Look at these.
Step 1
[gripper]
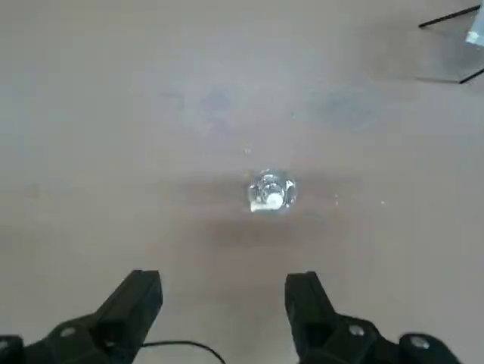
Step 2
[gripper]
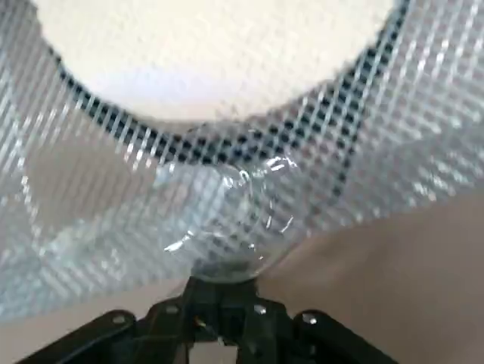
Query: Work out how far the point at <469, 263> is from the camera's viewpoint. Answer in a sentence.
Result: Looking through the camera, the point at <469, 263> is about 165 mm away.
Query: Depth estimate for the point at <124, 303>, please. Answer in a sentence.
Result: The estimated depth of the point at <124, 303> from the camera is 186 mm.
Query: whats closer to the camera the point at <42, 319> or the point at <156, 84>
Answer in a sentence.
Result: Looking at the point at <42, 319> and the point at <156, 84>, the camera sits closer to the point at <156, 84>.
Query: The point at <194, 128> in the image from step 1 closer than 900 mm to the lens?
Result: Yes
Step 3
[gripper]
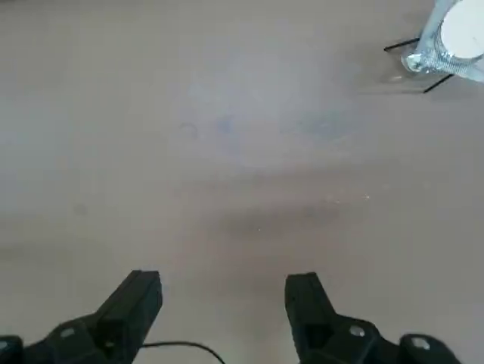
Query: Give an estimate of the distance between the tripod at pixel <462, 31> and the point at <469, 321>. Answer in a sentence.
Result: The tripod at pixel <462, 31> and the point at <469, 321> are 592 mm apart.
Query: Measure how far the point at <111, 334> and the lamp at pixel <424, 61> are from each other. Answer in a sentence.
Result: The vector from the point at <111, 334> to the lamp at pixel <424, 61> has a length of 522 mm.
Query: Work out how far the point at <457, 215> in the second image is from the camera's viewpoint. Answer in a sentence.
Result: The estimated depth of the point at <457, 215> in the second image from the camera is 169 mm.
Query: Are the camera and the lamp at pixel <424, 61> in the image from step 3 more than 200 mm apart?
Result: Yes
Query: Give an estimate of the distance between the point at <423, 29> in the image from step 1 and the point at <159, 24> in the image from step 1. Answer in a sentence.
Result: The real-world distance between the point at <423, 29> in the image from step 1 and the point at <159, 24> in the image from step 1 is approximately 422 mm.
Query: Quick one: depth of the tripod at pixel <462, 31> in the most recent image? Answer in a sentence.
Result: The tripod at pixel <462, 31> in the most recent image is at a depth of 427 mm.
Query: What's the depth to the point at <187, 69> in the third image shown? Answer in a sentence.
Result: The camera depth at the point at <187, 69> in the third image shown is 578 mm.
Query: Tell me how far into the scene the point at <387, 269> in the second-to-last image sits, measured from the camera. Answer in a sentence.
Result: The camera is separated from the point at <387, 269> in the second-to-last image by 170 mm.
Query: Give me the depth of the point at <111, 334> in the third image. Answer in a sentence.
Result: The distance between the lens and the point at <111, 334> in the third image is 94 mm.
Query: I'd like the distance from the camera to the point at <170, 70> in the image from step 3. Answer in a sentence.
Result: The point at <170, 70> in the image from step 3 appears at a camera distance of 580 mm.
